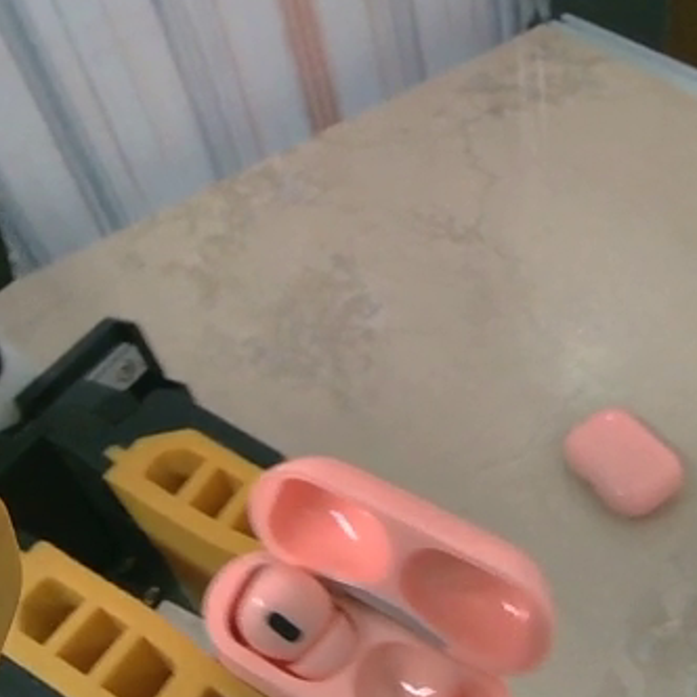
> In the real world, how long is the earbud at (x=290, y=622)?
approx. 2.2 centimetres
